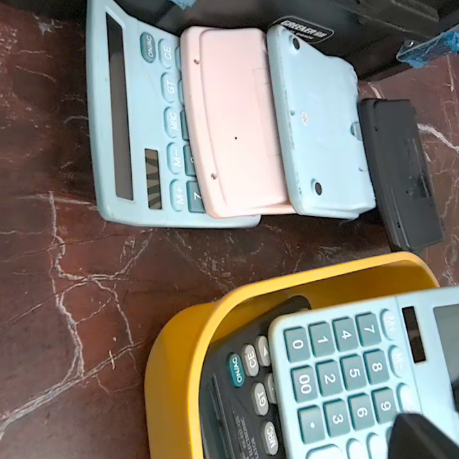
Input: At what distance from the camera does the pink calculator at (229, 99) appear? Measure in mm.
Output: 279 mm
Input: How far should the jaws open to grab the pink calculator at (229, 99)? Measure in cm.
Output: 5.8 cm
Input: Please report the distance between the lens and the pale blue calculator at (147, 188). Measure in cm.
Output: 24.6 cm
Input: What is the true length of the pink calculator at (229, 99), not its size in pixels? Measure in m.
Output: 0.116 m
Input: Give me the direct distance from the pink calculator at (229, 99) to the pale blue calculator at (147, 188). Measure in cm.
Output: 8.0 cm
